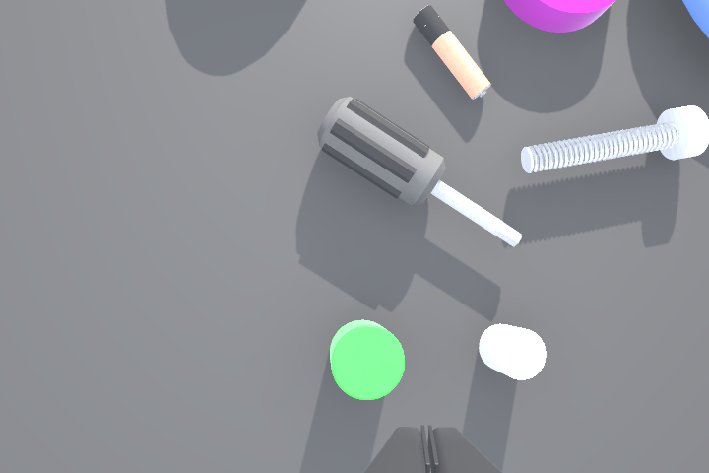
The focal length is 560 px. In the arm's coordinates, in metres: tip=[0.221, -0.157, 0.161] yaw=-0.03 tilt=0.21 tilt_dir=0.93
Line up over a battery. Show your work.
Battery: pixel (451, 52)
Where the gripper would land: (388, 383)
Gap right in the image ≈ 0.029 m
Gap up in the image ≈ 0.137 m
Image right, in the arm's axes = (cos(yaw), sin(yaw)) = (cos(-0.03), sin(-0.03)) = (1.000, -0.030)
Image up, in the arm's axes = (-sin(yaw), cos(yaw)) = (0.030, 1.000)
Move = gap right × image right + gap up × image up = 0.029 × (1.000, -0.030) + 0.137 × (0.030, 1.000) = (0.033, 0.136) m
Target = tip + move = (0.221, -0.157) + (0.033, 0.136) = (0.254, -0.021) m
Length of the move = √(0.033² + 0.136²) = 0.140 m
Lined up before moving (within 0.02 m)? 0.140 ≥ 0.02, so no
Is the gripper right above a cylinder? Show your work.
Cylinder: pixel (366, 360)
Where the gripper would land: (388, 383)
Gap right in the image ≈ -0.008 m
Gap up in the image ≈ 0.009 m
Image right, in the arm's axes = (cos(yaw), sin(yaw)) = (cos(-0.03), sin(-0.03)) = (1.000, -0.030)
Image up, in the arm's axes = (-sin(yaw), cos(yaw)) = (0.030, 1.000)
Move = gap right × image right + gap up × image up = -0.008 × (1.000, -0.030) + 0.009 × (0.030, 1.000) = (-0.008, 0.009) m
Target = tip + move = (0.221, -0.157) + (-0.008, 0.009) = (0.213, -0.148) m
Length of the move = √((-0.008)² + 0.009²) = 0.012 m
Lined up (within 0.02 m)? 0.012 < 0.02, so yes
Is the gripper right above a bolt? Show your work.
Bolt: pixel (666, 136)
Where the gripper would land: (388, 383)
Gap right in the image ≈ 0.124 m
Gap up in the image ≈ 0.102 m
Image right, in the arm's axes = (cos(yaw), sin(yaw)) = (cos(-0.03), sin(-0.03)) = (1.000, -0.030)
Image up, in the arm's axes = (-sin(yaw), cos(yaw)) = (0.030, 1.000)
Move = gap right × image right + gap up × image up = 0.124 × (1.000, -0.030) + 0.102 × (0.030, 1.000) = (0.127, 0.098) m
Target = tip + move = (0.221, -0.157) + (0.127, 0.098) = (0.348, -0.059) m
Length of the move = √(0.127² + 0.098²) = 0.160 m
Lined up (within 0.02 m)? 0.160 ≥ 0.02, so no
